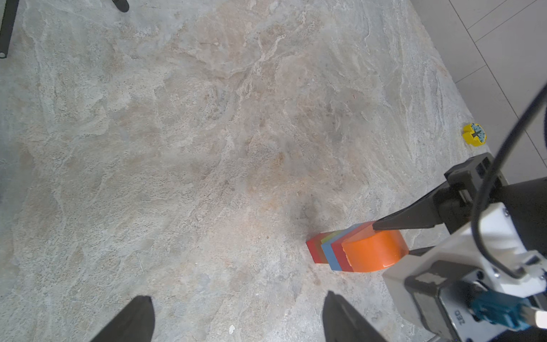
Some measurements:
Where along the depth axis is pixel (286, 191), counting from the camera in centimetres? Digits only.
37.4
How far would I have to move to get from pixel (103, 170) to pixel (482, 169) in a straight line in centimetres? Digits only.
38.3
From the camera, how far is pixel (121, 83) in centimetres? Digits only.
31.0
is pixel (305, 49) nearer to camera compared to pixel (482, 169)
No
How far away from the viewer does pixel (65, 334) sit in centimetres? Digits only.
21.8
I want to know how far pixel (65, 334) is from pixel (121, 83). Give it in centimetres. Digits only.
28.6
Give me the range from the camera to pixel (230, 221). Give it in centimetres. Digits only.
32.4
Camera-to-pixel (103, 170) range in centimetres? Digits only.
27.2
